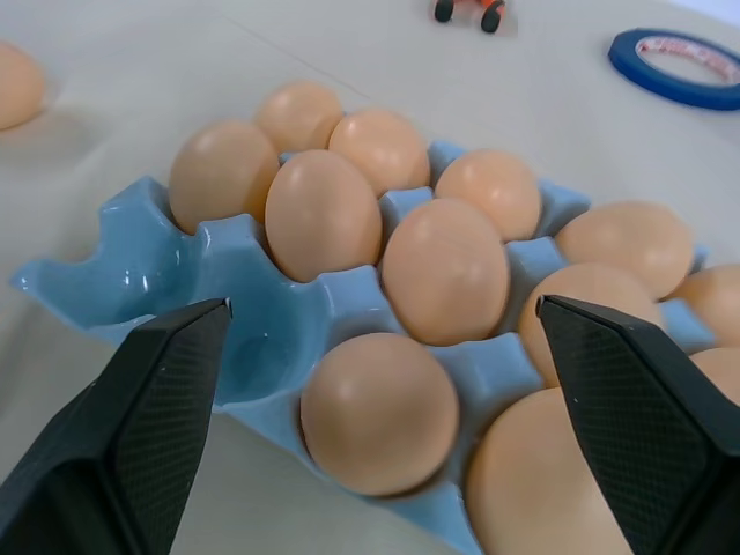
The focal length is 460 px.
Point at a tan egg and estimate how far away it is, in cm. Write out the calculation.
Position in the image: (445, 265)
Opposite edges: (382, 282), (506, 260)
Span in pixels = √((506 − 382)² + (282 − 260)²) = 126 px
Real span ≈ 4.1 cm
Depth = focal length × real span ÷ span in pixels = 460 × 4.1 ÷ 126 = 15.0 cm
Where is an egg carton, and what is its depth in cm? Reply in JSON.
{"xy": [147, 268], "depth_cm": 16.0}
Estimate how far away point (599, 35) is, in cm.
39.2
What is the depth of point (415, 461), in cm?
11.2
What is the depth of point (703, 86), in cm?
33.3
